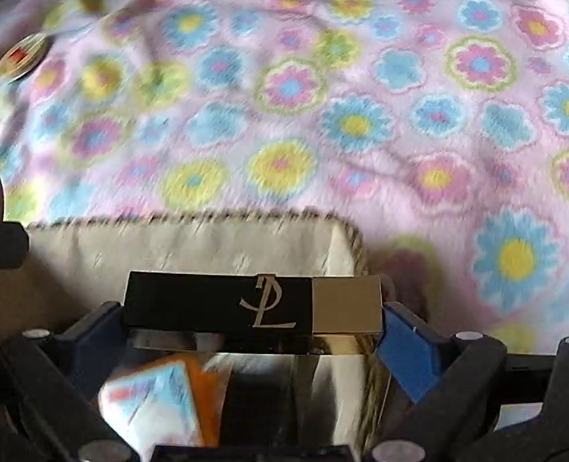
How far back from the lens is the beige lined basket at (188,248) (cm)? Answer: The beige lined basket at (188,248) has a depth from the camera of 28.5 centimeters.
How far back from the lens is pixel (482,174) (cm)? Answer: Pixel (482,174) has a depth from the camera of 33.1 centimeters.
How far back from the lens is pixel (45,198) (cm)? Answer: Pixel (45,198) has a depth from the camera of 37.8 centimeters.
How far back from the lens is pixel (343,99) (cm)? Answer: Pixel (343,99) has a depth from the camera of 43.2 centimeters.
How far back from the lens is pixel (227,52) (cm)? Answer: Pixel (227,52) has a depth from the camera of 48.0 centimeters.
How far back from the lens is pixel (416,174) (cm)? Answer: Pixel (416,174) has a depth from the camera of 34.4 centimeters.
